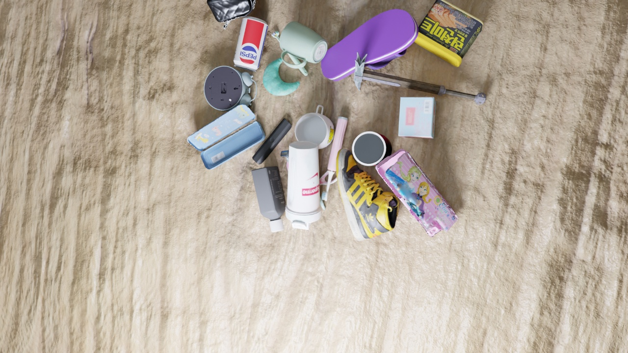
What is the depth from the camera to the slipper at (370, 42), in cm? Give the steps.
Edge pixels: (325, 77), (411, 15)
True span across the line of sight ≈ 26.2 cm
Span in pixels = √((411 − 325)² + (77 − 15)²) = 106 px
Focal length ≈ 450 px
Distance = focal length × true span ÷ span in pixels = 450 × 26.2 ÷ 106 = 111.2 cm
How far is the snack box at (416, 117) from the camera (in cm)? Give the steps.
Edge pixels: (416, 97), (416, 137)
True span across the line of sight ≈ 9.7 cm
Span in pixels = 137 − 97 = 40 px
Distance = focal length × true span ÷ span in pixels = 450 × 9.7 ÷ 40 = 109.1 cm
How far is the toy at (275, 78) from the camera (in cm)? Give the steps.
Edge pixels: (268, 64), (291, 93)
True span across the line of sight ≈ 10.0 cm
Span in pixels = √((291 − 268)² + (93 − 64)²) = 37 px
Distance = focal length × true span ÷ span in pixels = 450 × 10.0 ÷ 37 = 121.6 cm
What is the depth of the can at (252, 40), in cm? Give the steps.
Edge pixels: (256, 18), (245, 68)
True span across the line of sight ≈ 14.0 cm
Span in pixels = √((256 − 245)² + (68 − 18)²) = 51 px
Distance = focal length × true span ÷ span in pixels = 450 × 14.0 ÷ 51 = 123.5 cm
